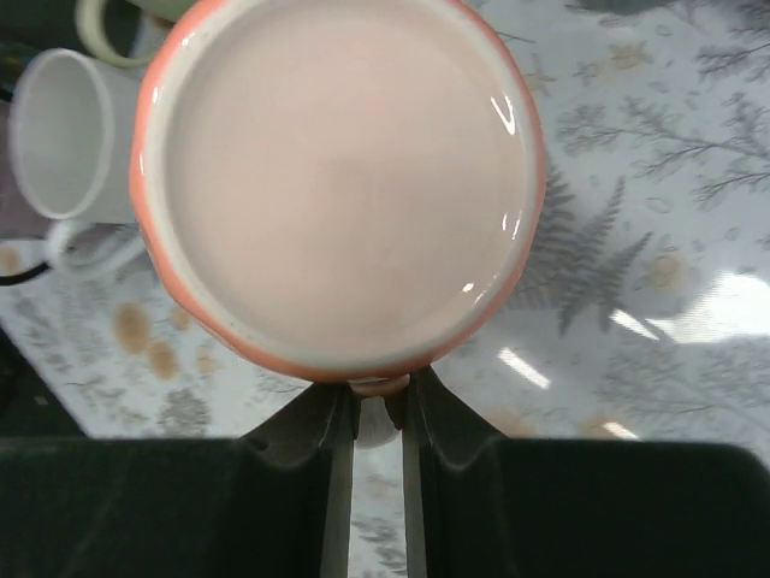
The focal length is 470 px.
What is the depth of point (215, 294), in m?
0.08
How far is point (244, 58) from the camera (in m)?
0.08
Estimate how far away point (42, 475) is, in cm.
3.2
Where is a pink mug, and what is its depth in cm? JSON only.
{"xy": [338, 177], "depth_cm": 8.5}
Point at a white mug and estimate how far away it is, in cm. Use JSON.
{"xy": [73, 107], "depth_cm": 27.5}
